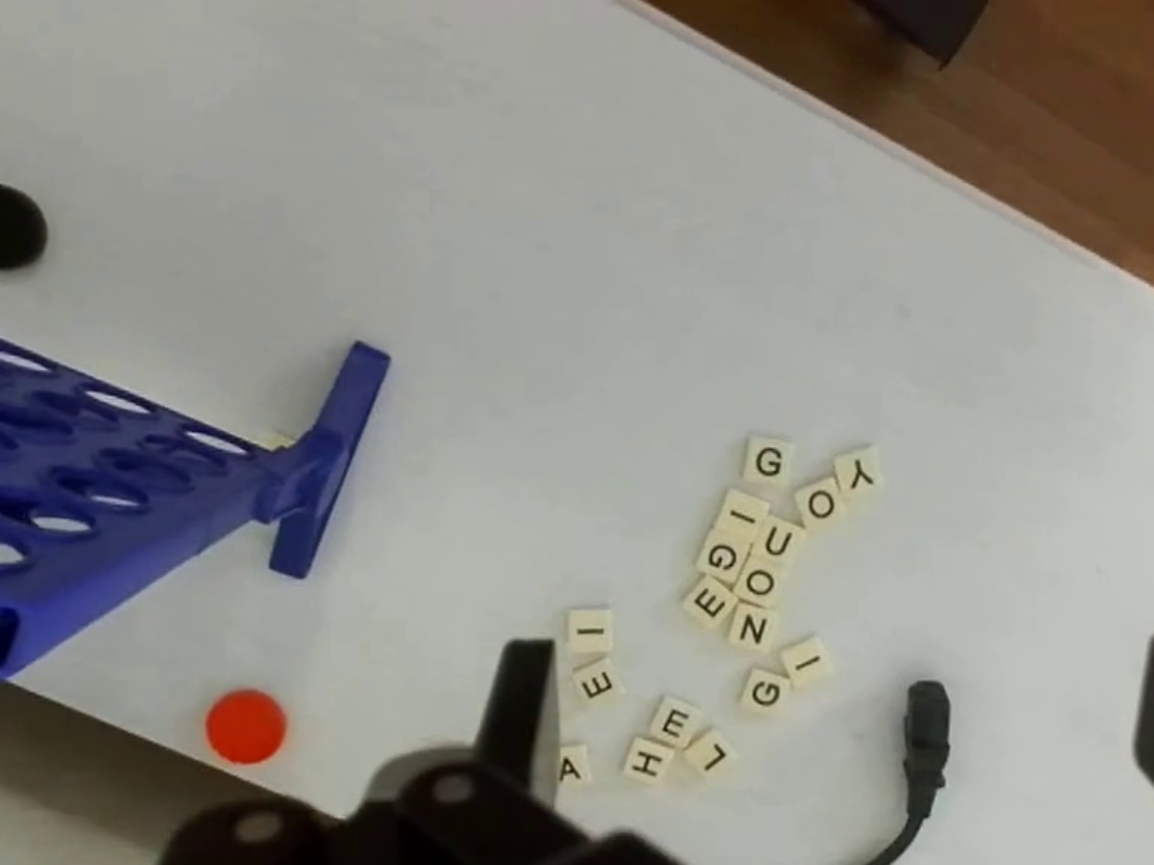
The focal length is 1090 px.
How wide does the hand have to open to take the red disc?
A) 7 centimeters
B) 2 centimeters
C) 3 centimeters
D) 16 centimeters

C) 3 centimeters

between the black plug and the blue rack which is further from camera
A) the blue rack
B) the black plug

B) the black plug

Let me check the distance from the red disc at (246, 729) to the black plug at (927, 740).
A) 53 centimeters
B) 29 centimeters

B) 29 centimeters

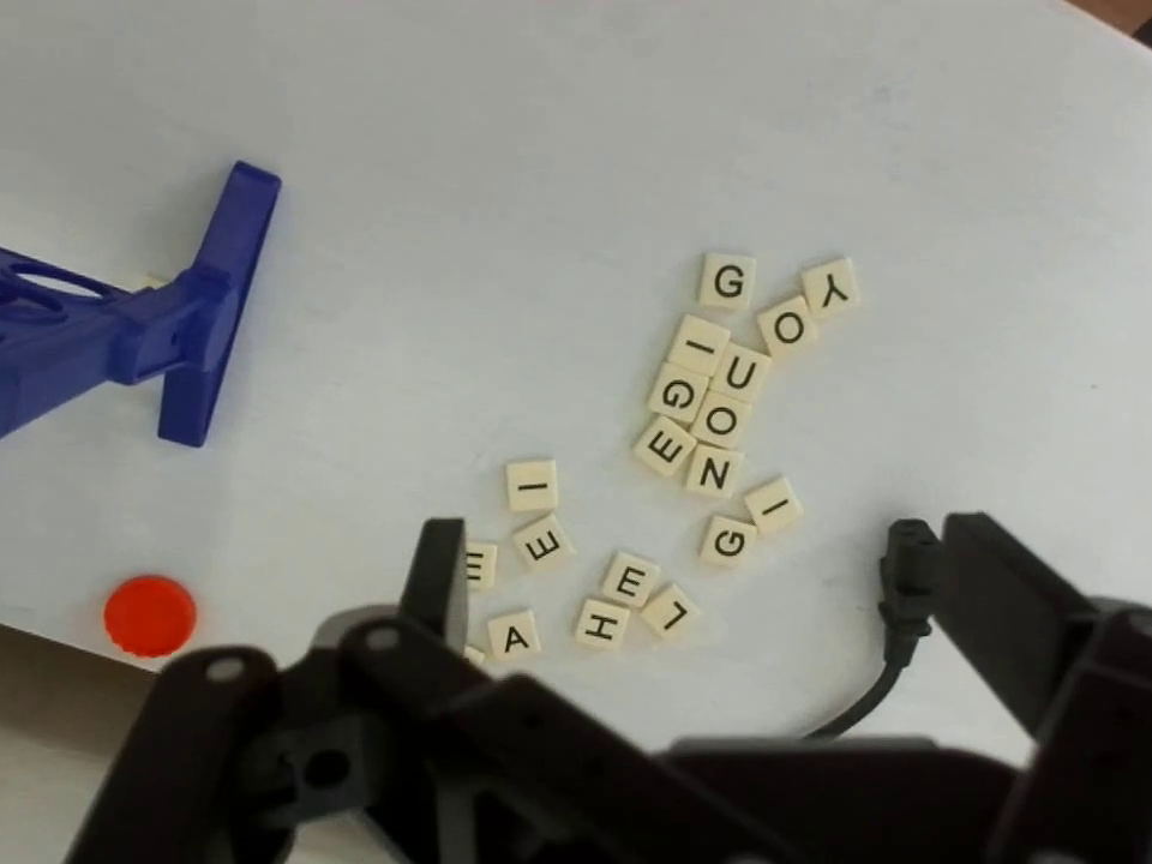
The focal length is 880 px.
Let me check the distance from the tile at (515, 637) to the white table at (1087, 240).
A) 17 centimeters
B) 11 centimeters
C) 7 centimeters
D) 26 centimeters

D) 26 centimeters

